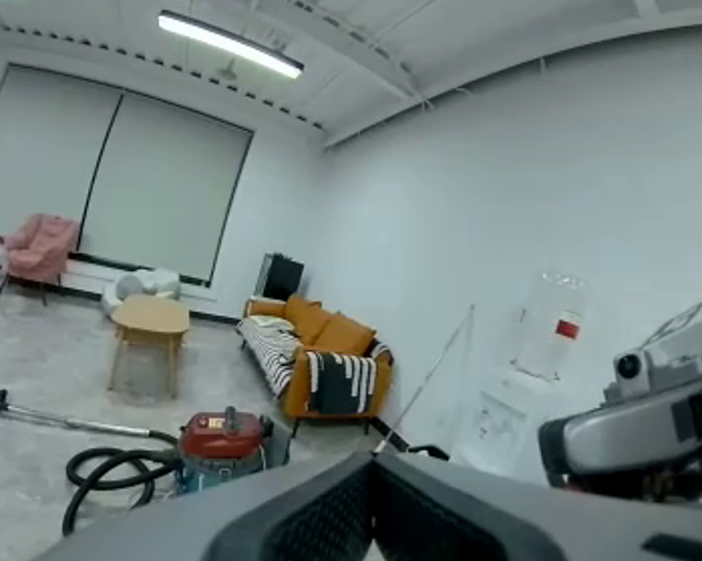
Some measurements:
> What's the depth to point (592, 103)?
About 127 centimeters from the camera.
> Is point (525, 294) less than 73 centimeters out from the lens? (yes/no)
no
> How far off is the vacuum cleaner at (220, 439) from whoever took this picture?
Approximately 91 centimeters.
